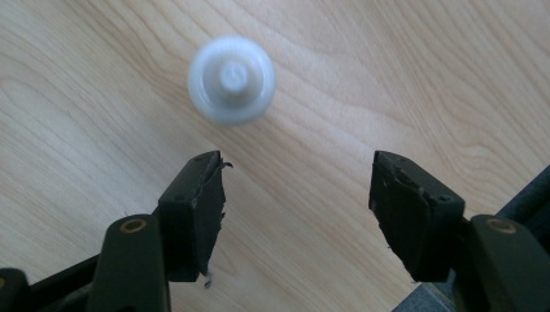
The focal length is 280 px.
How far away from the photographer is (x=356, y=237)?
0.171 meters

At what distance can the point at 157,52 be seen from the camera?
5.28 inches

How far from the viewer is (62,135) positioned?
0.447ft

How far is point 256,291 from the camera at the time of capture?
169mm

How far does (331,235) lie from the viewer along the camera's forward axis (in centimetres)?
16.8

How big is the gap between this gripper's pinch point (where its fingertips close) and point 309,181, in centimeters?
4.8

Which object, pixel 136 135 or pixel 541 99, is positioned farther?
pixel 541 99

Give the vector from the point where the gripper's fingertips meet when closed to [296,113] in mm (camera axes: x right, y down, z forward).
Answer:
(3, -29, 37)

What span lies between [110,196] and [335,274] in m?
0.136

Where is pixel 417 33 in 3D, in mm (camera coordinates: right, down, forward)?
(76, -65, 149)

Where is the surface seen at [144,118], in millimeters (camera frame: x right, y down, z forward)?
(-64, -18, 140)

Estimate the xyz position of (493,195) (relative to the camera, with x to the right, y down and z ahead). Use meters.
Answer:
(0.140, 0.026, 0.179)

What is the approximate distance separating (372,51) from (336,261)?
0.404ft

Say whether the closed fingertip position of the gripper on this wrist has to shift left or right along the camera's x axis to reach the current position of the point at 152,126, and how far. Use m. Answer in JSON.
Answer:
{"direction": "left", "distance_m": 0.070}

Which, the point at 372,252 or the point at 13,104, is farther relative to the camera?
the point at 372,252

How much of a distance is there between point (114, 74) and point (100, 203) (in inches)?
2.59

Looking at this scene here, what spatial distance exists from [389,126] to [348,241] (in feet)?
0.236

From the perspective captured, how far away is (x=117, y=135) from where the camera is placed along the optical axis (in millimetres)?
140

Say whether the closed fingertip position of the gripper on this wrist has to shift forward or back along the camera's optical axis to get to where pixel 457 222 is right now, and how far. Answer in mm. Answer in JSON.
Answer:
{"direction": "back", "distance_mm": 44}

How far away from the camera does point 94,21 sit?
128 mm

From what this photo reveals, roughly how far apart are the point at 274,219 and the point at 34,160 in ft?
0.408

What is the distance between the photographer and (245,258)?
0.163m

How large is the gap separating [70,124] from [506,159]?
9.72 inches

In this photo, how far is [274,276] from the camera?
6.64 inches

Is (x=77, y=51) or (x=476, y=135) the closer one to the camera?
(x=77, y=51)
